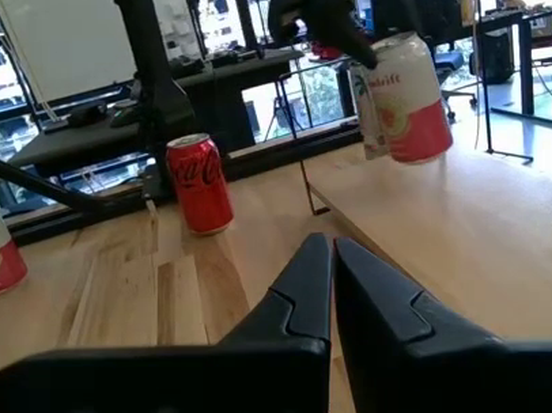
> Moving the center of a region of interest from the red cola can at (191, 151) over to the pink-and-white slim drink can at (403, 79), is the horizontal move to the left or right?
right
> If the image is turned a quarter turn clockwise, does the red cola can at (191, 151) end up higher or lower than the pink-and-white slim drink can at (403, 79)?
higher
